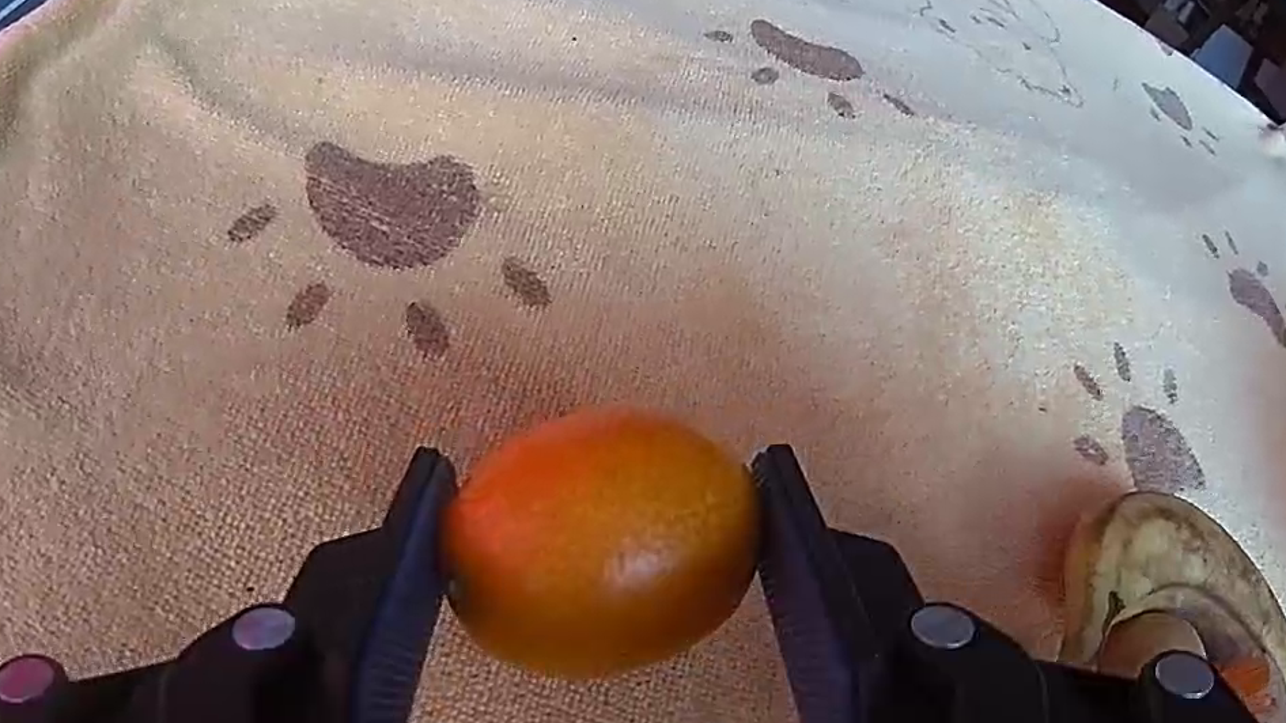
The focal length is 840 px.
the orange fruit at (x=606, y=532) physical width	42 mm
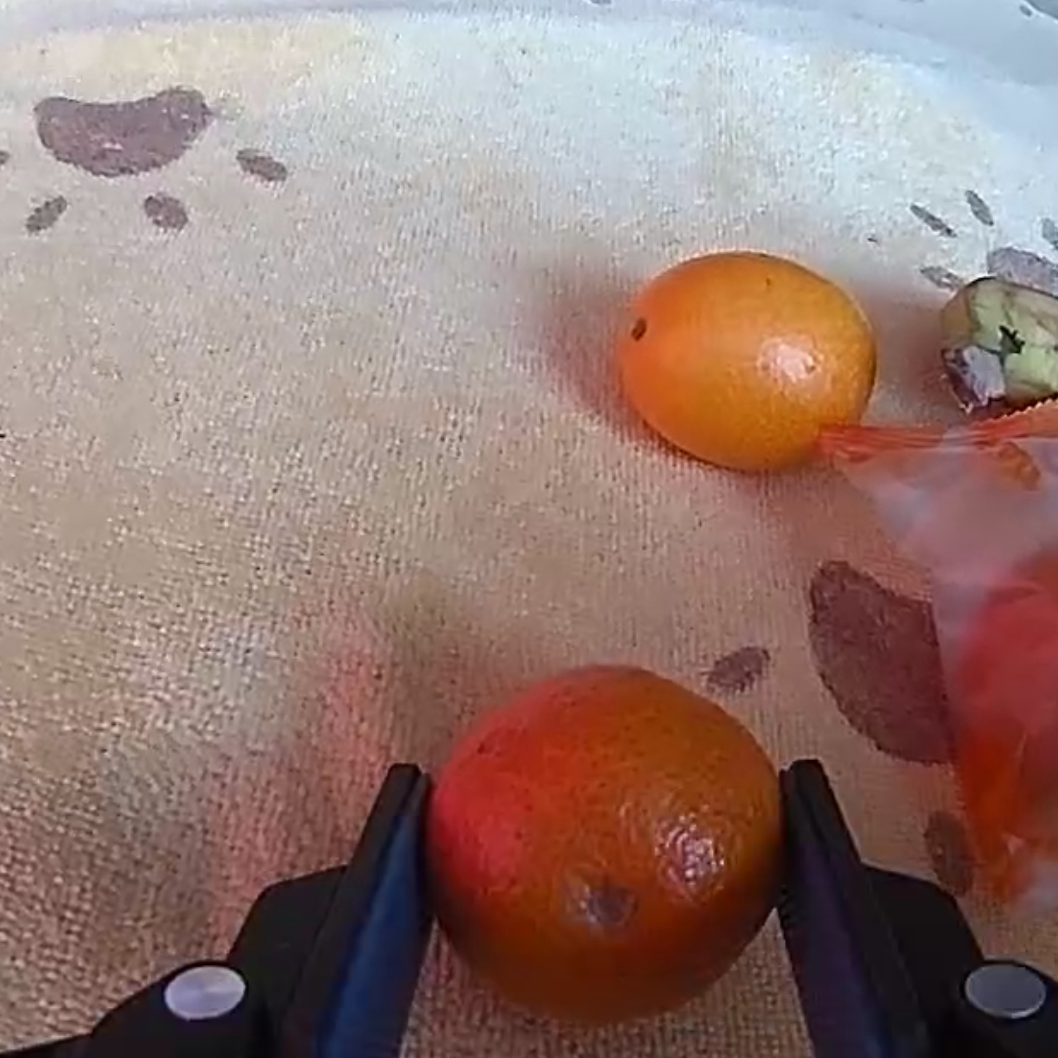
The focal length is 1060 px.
the orange at (x=599, y=825) physical width	37 mm
